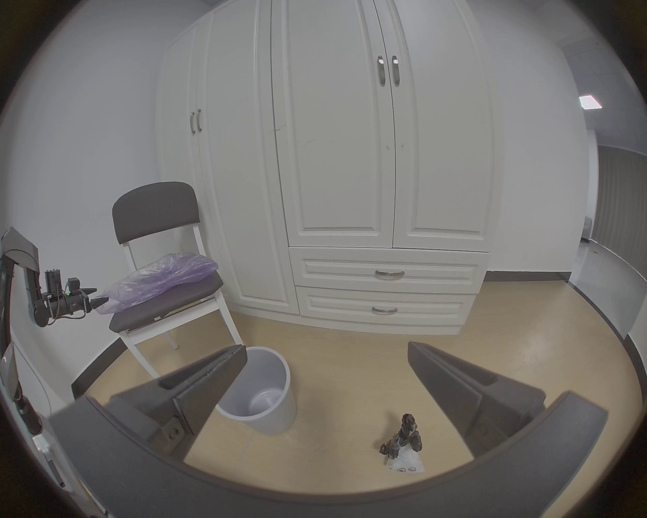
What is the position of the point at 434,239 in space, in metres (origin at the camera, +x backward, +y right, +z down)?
(-0.550, 0.391, -0.070)

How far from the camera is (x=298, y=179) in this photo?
0.58 m

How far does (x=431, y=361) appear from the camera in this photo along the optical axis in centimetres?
6.6

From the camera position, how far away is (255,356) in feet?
1.60

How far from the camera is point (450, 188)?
469 millimetres

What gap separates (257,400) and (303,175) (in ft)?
2.73

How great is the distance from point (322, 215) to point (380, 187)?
221 millimetres

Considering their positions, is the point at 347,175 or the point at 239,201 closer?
the point at 347,175

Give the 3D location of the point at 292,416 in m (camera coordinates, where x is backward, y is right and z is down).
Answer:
(-0.432, -0.098, 0.498)

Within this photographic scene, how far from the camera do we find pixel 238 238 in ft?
2.45

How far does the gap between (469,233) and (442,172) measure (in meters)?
0.24

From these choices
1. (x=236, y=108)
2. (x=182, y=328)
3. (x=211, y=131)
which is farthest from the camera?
(x=182, y=328)

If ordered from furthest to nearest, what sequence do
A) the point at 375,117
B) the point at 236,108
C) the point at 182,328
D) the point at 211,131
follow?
1. the point at 182,328
2. the point at 211,131
3. the point at 236,108
4. the point at 375,117

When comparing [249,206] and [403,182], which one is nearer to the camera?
[403,182]

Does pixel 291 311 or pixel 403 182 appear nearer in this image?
pixel 403 182

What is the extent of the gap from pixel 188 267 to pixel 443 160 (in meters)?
0.85

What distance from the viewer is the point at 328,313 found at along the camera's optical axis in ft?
2.63

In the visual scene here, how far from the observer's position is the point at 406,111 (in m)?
0.41

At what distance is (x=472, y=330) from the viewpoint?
0.70 m

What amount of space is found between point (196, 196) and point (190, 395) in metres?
0.94

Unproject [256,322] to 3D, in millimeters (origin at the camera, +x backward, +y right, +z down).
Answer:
(-928, -384, 357)

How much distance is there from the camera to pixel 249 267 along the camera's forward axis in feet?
2.63

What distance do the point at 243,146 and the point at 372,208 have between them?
0.54 meters
